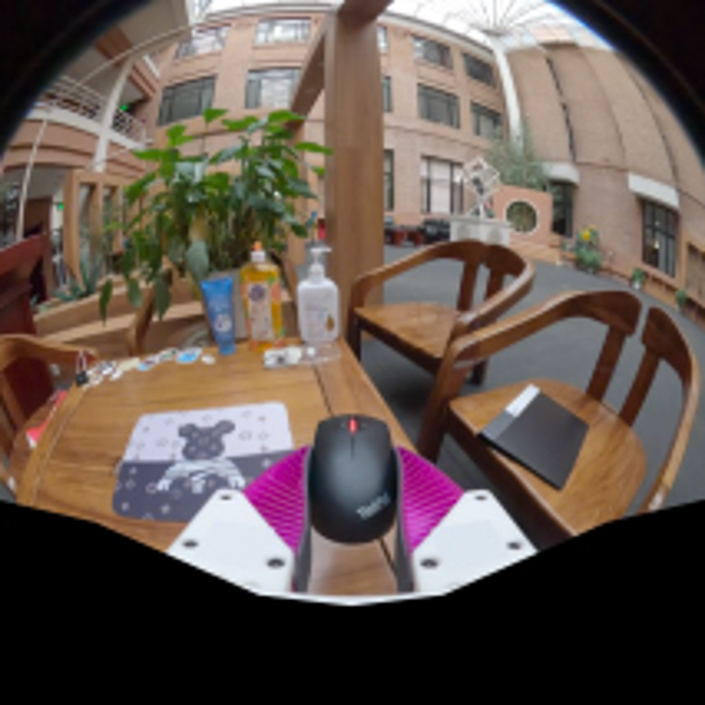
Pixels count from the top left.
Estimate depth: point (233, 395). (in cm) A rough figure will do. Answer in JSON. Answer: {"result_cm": 45}
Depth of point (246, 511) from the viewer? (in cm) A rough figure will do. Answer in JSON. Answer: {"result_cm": 9}
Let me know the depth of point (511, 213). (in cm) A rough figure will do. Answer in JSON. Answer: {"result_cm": 557}
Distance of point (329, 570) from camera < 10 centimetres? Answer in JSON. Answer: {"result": false}
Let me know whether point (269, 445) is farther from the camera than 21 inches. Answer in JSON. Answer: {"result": false}
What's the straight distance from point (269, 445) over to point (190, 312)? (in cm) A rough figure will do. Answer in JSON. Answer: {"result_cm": 147}
